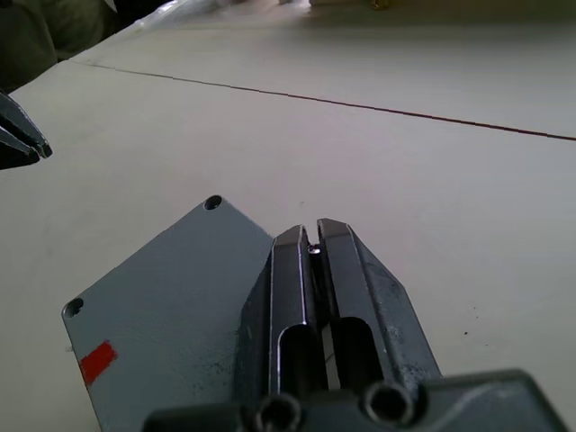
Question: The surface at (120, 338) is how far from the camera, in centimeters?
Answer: 10.3

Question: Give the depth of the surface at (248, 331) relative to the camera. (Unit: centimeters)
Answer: 6.6

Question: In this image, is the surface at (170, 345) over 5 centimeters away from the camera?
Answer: Yes

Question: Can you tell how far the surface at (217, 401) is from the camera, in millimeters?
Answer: 83

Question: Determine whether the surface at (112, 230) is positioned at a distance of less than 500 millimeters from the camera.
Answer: Yes

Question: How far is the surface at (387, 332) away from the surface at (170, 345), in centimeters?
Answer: 6.5

